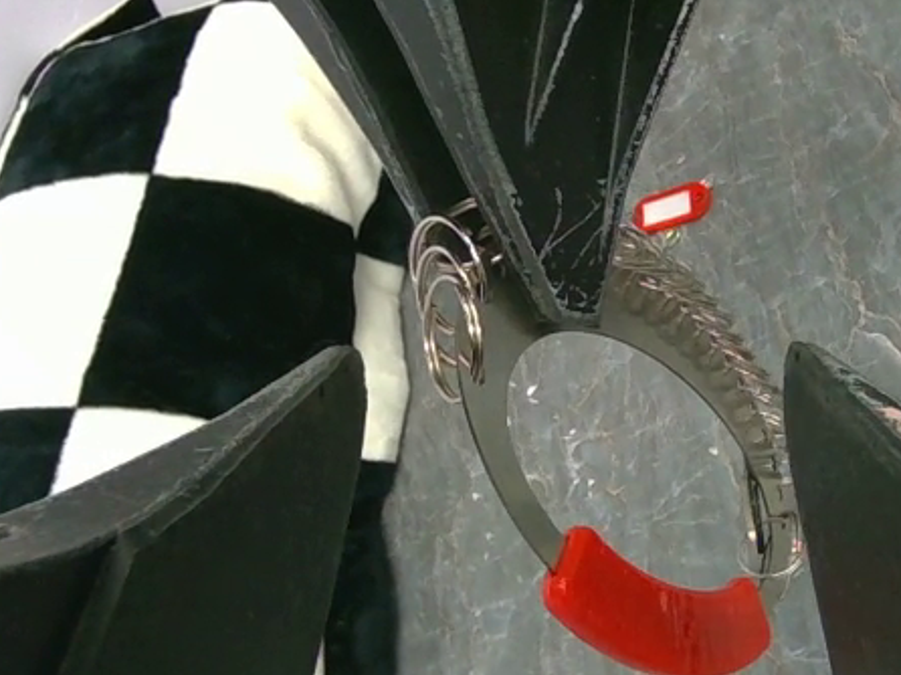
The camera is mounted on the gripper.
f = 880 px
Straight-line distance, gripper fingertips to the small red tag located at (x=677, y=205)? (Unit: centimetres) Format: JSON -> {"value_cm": 34.5}
